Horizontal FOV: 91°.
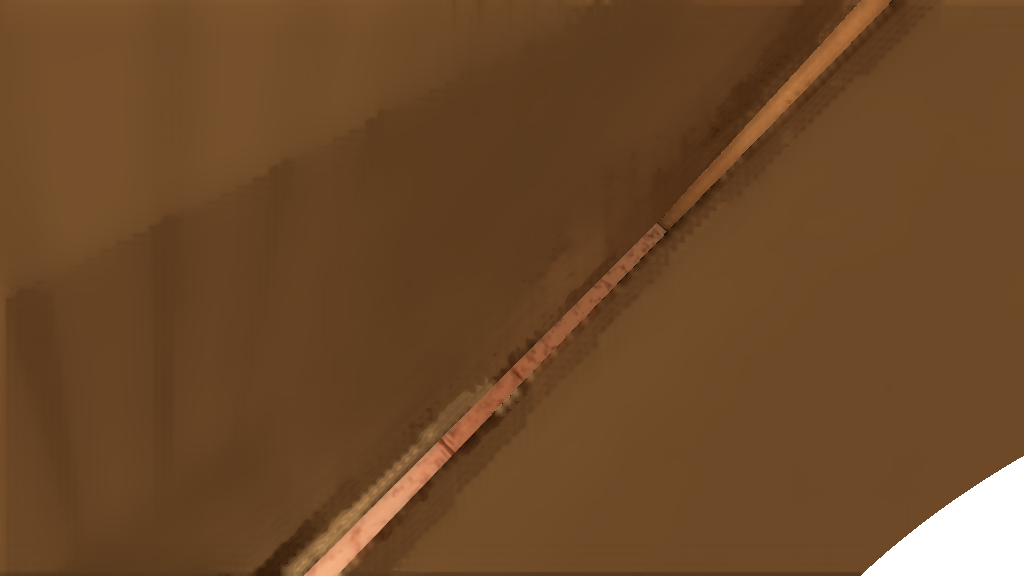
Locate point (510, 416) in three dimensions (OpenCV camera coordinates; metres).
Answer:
(-0.001, 0.082, 0.321)

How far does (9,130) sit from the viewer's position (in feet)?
0.213

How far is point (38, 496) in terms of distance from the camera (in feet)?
0.433

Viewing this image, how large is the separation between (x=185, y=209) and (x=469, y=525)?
0.080 meters

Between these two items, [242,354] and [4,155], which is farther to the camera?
[242,354]

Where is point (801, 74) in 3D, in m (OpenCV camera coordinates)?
(1.190, -0.877, 2.074)

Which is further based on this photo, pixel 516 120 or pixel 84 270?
pixel 516 120

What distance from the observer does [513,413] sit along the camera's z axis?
0.320m

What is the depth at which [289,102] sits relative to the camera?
0.098 m

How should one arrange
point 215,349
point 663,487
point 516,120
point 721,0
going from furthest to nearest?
point 721,0 → point 516,120 → point 215,349 → point 663,487

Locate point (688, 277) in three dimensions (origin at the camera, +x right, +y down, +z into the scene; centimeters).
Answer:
(4.0, -0.2, 11.5)

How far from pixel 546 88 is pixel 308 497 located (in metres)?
0.463

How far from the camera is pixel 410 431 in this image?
31.52 inches

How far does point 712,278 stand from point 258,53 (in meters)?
0.085

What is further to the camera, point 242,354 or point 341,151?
point 242,354

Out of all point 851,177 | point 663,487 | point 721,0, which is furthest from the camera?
point 721,0

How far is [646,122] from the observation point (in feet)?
1.296

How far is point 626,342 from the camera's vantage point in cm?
11.4

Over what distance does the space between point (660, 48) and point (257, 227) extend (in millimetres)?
235

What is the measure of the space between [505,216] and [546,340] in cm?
215.9

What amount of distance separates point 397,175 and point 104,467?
12.1 cm

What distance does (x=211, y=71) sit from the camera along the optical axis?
8.0cm

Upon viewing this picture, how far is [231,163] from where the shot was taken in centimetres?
9.8
